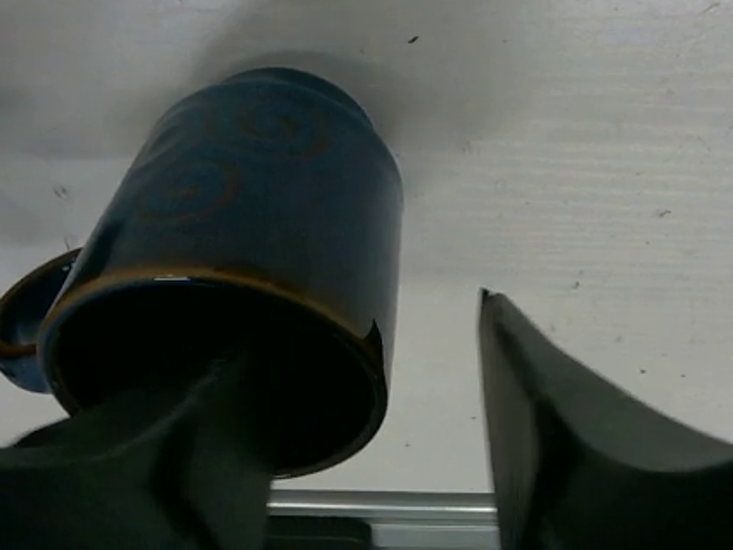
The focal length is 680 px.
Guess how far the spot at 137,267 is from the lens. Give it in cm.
That's 11.0 cm.
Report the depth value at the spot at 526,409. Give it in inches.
The camera is 3.6 in from the spot at 526,409.
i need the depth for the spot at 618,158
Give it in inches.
Close to 6.9 in.
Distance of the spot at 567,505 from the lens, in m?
Roughly 0.073 m from the viewpoint.
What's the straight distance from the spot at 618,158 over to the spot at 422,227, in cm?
Roughly 5.9 cm.
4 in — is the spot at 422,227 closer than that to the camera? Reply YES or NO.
NO
